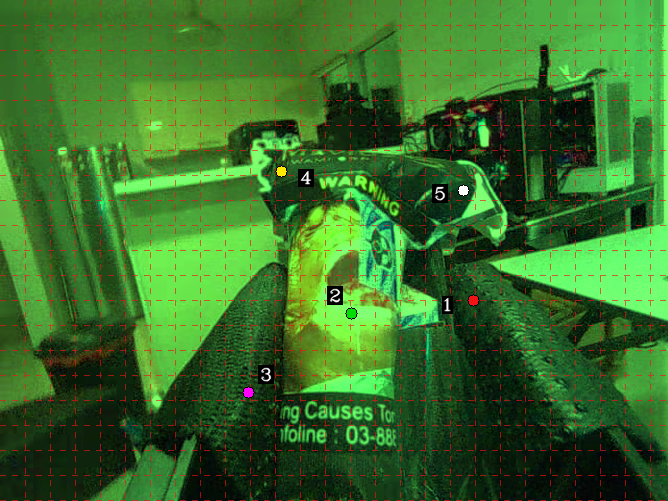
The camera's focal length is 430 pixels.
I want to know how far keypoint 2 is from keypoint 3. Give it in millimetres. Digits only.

22

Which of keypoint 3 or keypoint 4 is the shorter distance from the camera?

keypoint 3

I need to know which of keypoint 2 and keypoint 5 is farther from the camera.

keypoint 5

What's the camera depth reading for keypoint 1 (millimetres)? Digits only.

88

